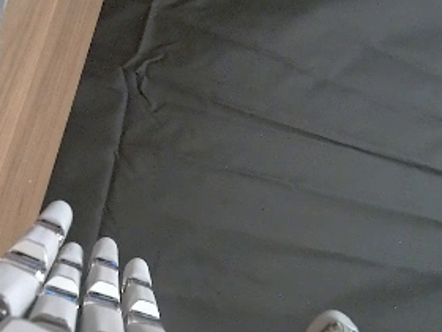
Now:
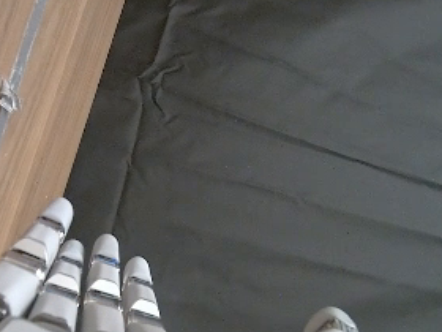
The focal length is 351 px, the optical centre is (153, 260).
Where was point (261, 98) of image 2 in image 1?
[247, 86]
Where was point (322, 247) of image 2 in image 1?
[319, 233]
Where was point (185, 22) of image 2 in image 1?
[167, 13]
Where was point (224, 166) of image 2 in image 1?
[215, 154]
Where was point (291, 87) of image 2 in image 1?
[276, 75]
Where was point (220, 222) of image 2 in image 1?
[213, 210]
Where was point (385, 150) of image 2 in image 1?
[373, 135]
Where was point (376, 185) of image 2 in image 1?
[367, 169]
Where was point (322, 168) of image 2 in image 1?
[313, 153]
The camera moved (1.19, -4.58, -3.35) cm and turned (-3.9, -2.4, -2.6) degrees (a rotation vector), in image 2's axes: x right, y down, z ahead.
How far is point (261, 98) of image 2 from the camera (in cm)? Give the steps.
Same point in image 1: (247, 86)
Lens distortion: small, but non-square pixels can throw off triangulation
Depth ≈ 57.7 cm
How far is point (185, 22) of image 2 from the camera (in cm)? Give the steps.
Same point in image 1: (167, 13)
Lens distortion: small, but non-square pixels can throw off triangulation
Depth ≈ 56.7 cm
